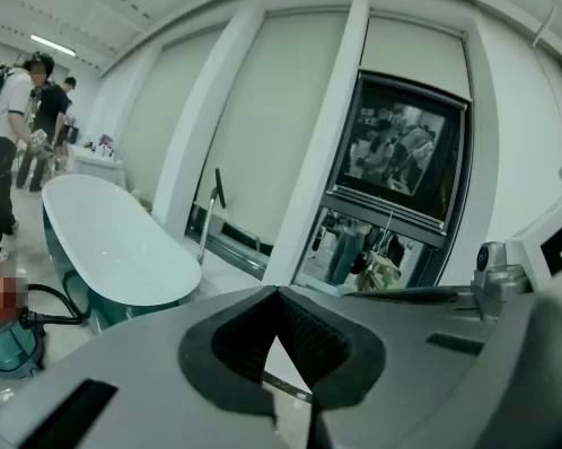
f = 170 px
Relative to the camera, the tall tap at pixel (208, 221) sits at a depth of 0.934m.
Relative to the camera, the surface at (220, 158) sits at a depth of 1.108m.
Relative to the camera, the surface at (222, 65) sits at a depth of 0.890m.
